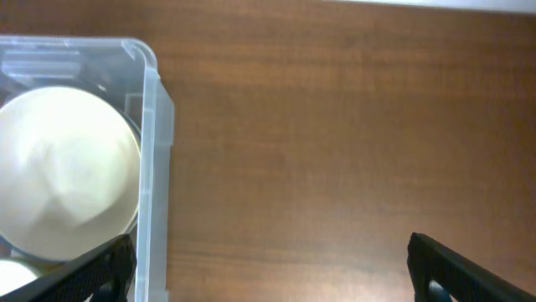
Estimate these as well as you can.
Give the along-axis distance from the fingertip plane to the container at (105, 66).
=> approximately 24.6 centimeters
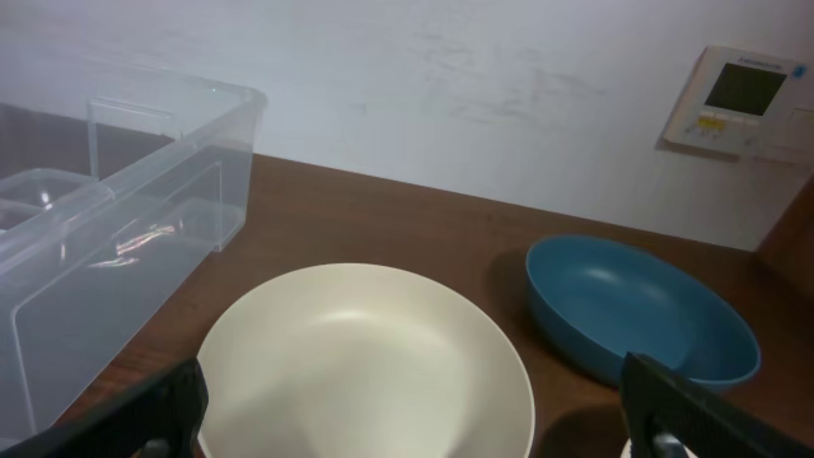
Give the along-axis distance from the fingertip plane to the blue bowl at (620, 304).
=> approximately 29.8 centimeters
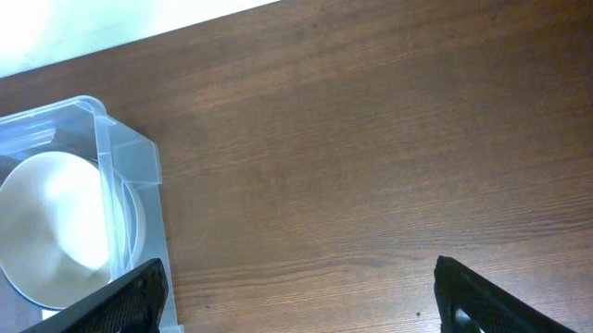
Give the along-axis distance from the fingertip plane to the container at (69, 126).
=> approximately 29.4 centimeters
